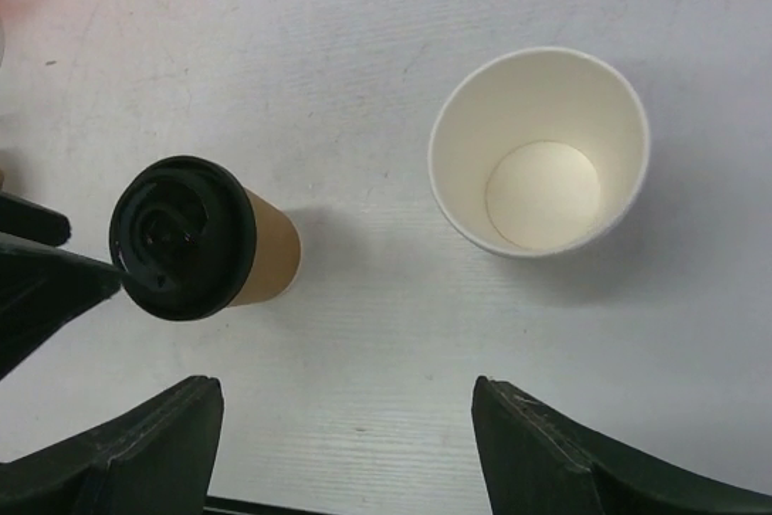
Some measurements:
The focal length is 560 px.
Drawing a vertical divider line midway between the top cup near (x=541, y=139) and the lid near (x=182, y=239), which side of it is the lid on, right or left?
Left

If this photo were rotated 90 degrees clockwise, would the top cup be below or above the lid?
Below

